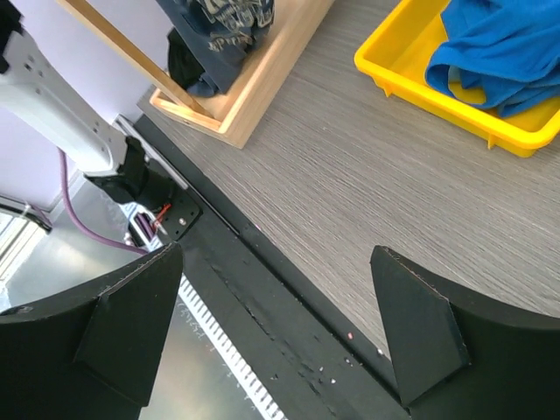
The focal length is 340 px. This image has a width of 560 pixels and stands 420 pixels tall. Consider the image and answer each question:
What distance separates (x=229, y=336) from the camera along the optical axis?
0.46 meters

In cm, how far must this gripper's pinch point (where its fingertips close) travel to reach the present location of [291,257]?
31.2

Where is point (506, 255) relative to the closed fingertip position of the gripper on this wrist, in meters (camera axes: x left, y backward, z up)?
(-0.229, -0.192, -0.029)

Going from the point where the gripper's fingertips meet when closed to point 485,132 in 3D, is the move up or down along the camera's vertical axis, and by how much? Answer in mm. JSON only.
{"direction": "up", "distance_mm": 102}

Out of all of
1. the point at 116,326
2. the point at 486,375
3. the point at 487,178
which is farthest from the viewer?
the point at 487,178

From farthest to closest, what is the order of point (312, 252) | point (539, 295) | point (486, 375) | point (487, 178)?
point (312, 252)
point (487, 178)
point (539, 295)
point (486, 375)

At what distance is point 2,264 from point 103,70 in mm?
535

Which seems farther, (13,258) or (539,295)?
(13,258)

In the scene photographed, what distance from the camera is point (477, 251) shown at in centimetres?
35.5

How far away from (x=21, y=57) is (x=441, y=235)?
18.20 inches

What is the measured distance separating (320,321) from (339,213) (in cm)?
13.8

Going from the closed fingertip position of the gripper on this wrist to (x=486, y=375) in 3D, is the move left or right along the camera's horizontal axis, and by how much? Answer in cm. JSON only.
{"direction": "right", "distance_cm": 4.3}

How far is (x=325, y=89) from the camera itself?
1.737 ft

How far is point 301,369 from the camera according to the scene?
39.8cm

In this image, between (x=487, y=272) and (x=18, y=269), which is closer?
(x=487, y=272)

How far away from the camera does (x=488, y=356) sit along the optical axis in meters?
0.07

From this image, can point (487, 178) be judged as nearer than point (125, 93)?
Yes

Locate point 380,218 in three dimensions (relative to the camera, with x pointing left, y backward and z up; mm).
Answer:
(-120, -417, -10)

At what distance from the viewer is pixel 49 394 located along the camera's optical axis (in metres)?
0.07

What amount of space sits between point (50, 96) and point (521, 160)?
0.51 meters

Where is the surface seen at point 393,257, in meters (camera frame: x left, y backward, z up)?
(-0.040, -0.122, -0.017)

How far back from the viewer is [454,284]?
0.09 metres

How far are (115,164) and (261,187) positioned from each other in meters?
0.21

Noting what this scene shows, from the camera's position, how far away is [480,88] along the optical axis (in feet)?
1.32

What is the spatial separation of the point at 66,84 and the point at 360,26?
428 mm

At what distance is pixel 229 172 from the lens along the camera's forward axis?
0.57 meters

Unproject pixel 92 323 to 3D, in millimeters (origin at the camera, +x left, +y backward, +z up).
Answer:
(44, -79, -26)
